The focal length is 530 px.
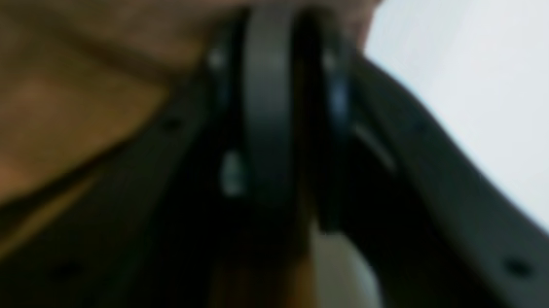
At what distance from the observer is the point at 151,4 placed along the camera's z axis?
0.111 m

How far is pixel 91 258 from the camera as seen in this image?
0.061 m

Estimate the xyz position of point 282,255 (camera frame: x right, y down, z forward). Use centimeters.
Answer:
(0.2, 1.8, 10.2)

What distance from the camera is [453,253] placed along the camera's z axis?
6.2cm

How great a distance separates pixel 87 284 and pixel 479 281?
0.041m

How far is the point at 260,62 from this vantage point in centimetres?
9.2

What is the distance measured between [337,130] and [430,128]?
1.5 cm

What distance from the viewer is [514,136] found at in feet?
0.416

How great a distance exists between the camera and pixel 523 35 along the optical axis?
0.128 meters

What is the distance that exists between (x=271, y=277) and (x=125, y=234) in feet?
0.143

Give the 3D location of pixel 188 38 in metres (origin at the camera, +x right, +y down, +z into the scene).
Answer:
(-0.018, -0.025, 0.113)

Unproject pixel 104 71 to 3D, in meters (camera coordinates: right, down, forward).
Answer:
(-0.037, -0.018, 0.117)

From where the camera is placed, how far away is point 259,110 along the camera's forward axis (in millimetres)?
92

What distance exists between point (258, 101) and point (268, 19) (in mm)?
17

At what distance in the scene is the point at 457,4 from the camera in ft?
0.417

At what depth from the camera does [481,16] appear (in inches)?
5.02
